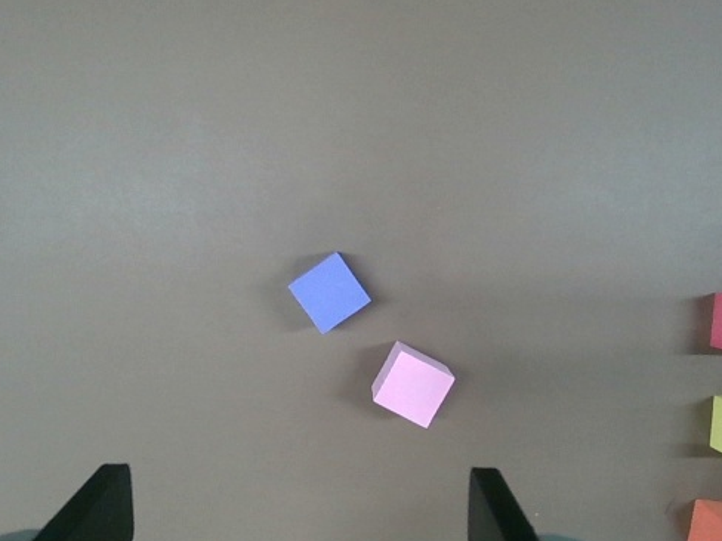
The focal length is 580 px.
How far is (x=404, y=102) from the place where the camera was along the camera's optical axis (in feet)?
2.06

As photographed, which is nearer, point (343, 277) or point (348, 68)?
point (343, 277)

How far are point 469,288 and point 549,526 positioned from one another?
0.30m

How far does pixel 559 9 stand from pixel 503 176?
18.9 centimetres

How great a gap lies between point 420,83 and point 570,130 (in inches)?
6.79

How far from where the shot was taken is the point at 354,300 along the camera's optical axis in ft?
1.88

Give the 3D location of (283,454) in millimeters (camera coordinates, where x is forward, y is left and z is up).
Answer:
(642, 88, -209)

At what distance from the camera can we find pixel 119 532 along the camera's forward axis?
0.14 metres

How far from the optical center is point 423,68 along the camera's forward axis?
0.63 meters

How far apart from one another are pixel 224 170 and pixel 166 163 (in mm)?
63

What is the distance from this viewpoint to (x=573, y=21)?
0.63m

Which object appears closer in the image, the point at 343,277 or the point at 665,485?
the point at 343,277

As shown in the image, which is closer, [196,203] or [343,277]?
[343,277]

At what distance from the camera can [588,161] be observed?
2.114 ft

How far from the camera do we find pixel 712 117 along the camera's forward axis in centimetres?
65.0

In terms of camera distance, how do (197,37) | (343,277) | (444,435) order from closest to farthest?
(343,277) → (197,37) → (444,435)

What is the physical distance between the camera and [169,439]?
633 millimetres

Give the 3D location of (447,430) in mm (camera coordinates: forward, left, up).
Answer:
(652, -98, -183)

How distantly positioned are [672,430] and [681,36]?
1.452 feet

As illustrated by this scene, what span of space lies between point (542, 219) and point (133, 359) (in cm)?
48.0

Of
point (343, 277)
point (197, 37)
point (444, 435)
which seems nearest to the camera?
point (343, 277)

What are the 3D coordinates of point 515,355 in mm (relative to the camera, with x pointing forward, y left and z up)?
(652, -173, -96)

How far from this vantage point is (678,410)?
66.8cm
